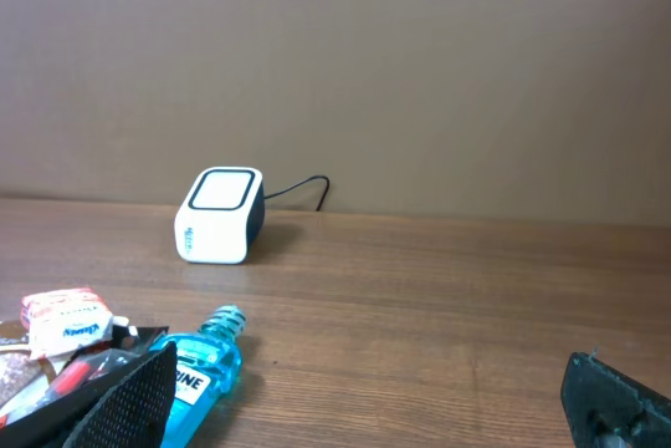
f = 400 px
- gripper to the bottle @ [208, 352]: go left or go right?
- left
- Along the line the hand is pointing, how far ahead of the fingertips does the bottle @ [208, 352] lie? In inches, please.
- Around 6.4 inches forward.
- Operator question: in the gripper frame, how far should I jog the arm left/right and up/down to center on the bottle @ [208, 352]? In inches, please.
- It's 4.8 inches left and 5.7 inches down.
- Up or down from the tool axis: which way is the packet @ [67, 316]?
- The gripper should go down.
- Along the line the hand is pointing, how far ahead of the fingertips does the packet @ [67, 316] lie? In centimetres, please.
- Still 18.8 centimetres.
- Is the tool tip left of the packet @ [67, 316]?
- no
